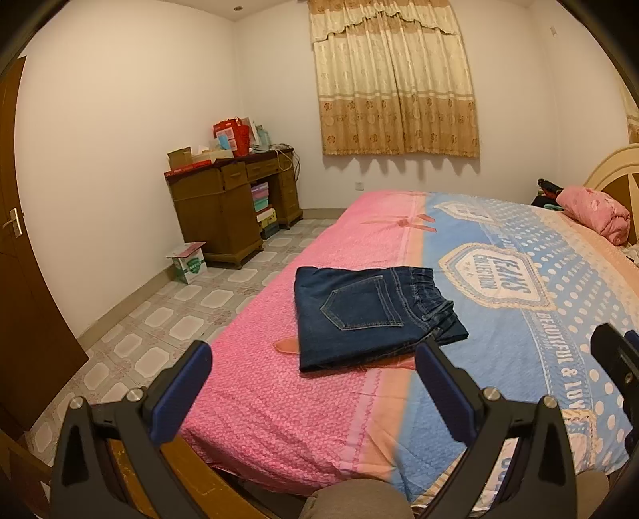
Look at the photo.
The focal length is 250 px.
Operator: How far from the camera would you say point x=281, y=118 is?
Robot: 86 inches.
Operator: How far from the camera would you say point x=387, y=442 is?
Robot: 10 inches.
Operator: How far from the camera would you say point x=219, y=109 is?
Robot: 76 inches.
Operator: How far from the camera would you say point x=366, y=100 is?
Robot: 70 inches.
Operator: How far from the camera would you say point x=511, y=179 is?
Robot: 63 inches.
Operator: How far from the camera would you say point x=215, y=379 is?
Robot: 14 inches.
